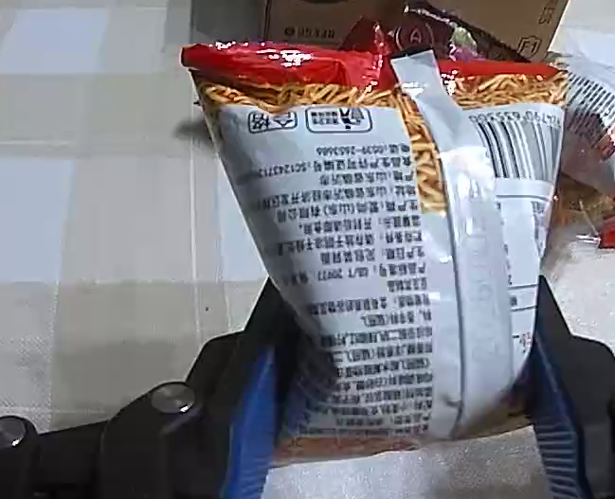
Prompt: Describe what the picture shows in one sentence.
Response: A black and blue gripper holds a printed snack packet with a red end above a checked cloth, with more packets and a cardboard box behind it.

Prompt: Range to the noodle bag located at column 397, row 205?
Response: Approx. 3.6 inches.

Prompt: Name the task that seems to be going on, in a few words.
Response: Gripping a snack packet

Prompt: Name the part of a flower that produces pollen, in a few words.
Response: The anther

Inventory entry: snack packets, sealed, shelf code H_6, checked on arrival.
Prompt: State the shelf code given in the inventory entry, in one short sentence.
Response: The shelf code is H_6.

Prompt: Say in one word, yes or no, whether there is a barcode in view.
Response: Yes

